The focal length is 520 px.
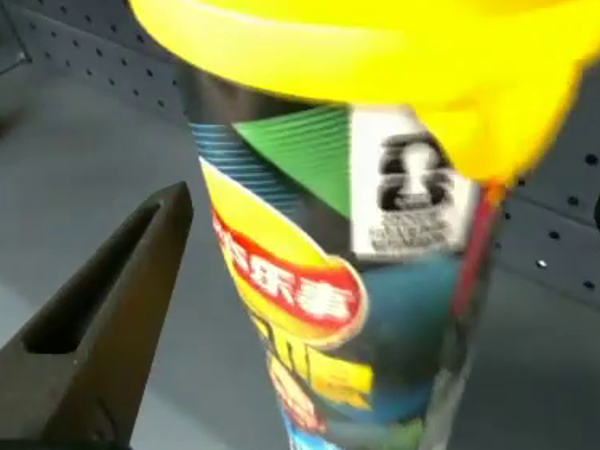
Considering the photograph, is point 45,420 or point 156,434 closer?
point 45,420

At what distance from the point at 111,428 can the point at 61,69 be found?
405mm

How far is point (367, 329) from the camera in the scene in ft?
0.30

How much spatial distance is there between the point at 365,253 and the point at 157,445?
193 mm

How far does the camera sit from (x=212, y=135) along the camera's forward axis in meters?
0.07

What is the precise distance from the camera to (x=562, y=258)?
25.6 cm

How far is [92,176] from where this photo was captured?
1.162 feet

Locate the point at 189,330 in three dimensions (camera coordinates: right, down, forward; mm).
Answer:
(-54, 52, 271)

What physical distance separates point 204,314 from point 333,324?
19.6 centimetres

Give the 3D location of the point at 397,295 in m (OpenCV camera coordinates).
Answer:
(0.016, 0.011, 0.083)

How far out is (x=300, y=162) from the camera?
6.6cm

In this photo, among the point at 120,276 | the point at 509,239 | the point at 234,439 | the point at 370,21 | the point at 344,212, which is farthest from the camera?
the point at 509,239

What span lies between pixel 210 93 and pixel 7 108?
40.3cm

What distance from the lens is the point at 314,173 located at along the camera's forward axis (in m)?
0.07

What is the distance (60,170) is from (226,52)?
0.34m

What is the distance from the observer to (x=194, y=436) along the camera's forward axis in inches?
9.23

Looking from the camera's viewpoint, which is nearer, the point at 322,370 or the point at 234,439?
the point at 322,370

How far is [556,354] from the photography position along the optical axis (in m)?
0.25

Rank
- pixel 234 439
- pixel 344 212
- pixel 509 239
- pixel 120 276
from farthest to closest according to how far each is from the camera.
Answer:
pixel 509 239, pixel 234 439, pixel 120 276, pixel 344 212

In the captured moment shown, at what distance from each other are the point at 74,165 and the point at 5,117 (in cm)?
8.2

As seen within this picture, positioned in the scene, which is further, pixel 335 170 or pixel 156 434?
pixel 156 434

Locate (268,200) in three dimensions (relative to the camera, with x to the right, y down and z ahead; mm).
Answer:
(-4, -3, 73)

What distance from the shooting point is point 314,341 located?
0.10 m
